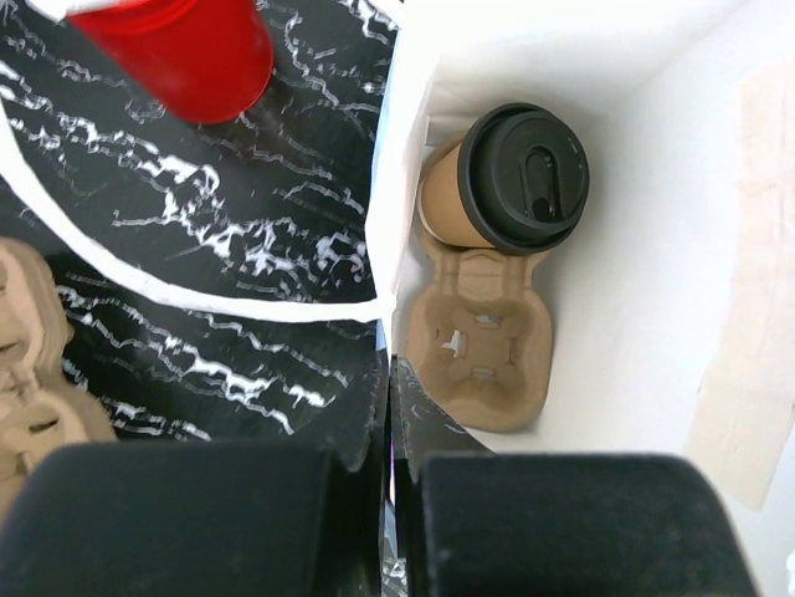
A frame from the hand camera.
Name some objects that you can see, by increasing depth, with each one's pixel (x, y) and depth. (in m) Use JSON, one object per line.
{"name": "red cup", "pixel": [206, 61], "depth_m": 0.313}
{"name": "brown cardboard cup carrier", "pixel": [41, 412], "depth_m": 0.335}

